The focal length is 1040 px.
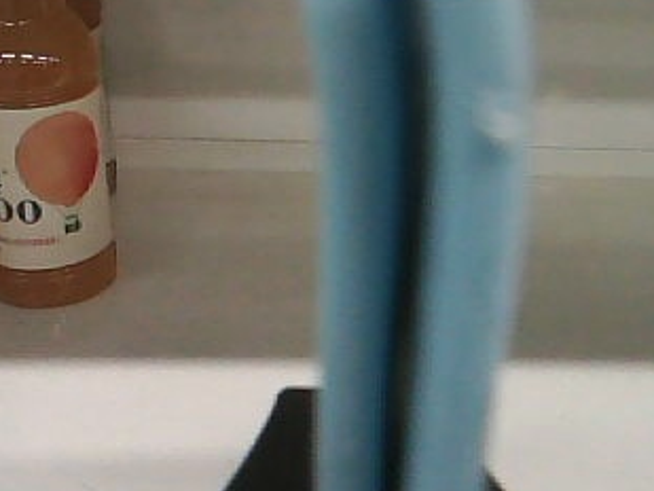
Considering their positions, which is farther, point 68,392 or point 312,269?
point 312,269

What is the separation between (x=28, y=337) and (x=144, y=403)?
82 millimetres

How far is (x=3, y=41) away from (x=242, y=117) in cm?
21.2

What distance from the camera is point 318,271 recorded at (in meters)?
0.585

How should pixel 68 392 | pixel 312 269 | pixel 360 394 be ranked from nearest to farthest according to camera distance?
pixel 360 394, pixel 68 392, pixel 312 269

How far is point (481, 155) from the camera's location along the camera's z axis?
6.5cm

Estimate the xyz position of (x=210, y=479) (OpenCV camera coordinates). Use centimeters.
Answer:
(-4.8, 9.7, 43.9)

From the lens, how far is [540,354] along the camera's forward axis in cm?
51.2

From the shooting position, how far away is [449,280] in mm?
67

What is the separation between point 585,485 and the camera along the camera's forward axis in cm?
43.1

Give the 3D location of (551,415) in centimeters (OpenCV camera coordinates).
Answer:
(10.1, 7.6, 47.0)

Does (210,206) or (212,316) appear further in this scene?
(210,206)

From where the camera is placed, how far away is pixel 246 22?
2.095 ft

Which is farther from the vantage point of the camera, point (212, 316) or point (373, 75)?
point (212, 316)

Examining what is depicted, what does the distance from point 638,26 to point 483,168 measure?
618 millimetres

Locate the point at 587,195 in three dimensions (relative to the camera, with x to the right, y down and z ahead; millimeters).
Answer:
(165, -31, 655)

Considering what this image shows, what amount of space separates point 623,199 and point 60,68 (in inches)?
13.97

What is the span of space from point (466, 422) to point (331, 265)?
0.028m

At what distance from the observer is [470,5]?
0.062m

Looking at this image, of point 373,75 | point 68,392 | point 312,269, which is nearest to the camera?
point 373,75

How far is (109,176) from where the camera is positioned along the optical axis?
56.0 cm

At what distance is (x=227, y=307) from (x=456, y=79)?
0.488 metres

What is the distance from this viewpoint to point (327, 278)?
0.070 m
